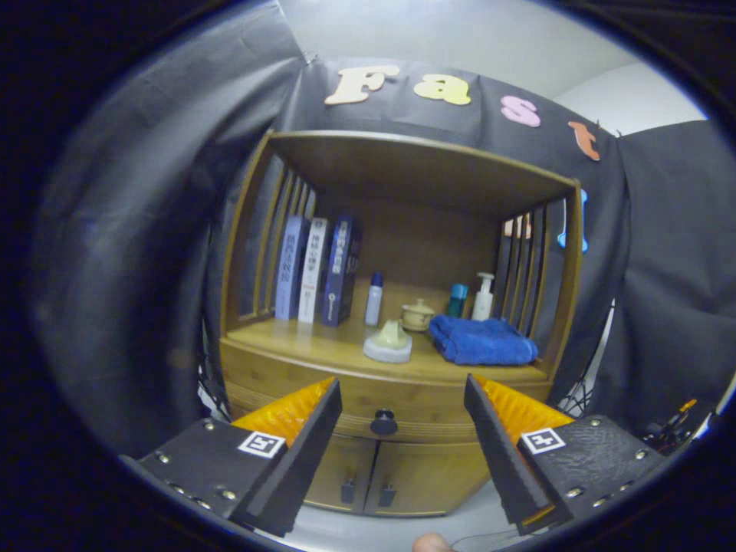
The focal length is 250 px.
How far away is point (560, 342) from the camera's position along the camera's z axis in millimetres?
303

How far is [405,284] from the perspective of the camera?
671 millimetres

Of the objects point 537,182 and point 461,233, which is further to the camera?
point 461,233

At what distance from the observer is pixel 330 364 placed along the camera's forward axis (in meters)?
0.332

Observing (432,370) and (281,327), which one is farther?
(281,327)

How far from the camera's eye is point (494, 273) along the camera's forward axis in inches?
25.19

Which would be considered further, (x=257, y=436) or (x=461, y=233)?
(x=461, y=233)

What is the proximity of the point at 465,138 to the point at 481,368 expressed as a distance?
83.0cm

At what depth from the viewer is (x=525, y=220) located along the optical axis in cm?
51.3

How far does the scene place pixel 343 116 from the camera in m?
0.748

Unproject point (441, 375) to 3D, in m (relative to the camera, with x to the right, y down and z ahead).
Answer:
(0.100, 0.162, 0.319)

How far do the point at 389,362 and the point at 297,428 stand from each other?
0.928ft

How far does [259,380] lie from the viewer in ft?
1.068

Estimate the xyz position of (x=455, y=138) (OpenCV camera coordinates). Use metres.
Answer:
(0.279, -0.556, 0.712)

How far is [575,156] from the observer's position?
66.2cm

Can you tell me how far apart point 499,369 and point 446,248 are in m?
0.420

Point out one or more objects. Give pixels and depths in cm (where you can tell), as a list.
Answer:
- countertop [315,349]: 37.1 cm
- blue towel [482,341]: 36.4 cm
- wooden cabinet [407,483]
- drawer knob [384,421]: 28.9 cm

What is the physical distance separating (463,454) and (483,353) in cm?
21.7
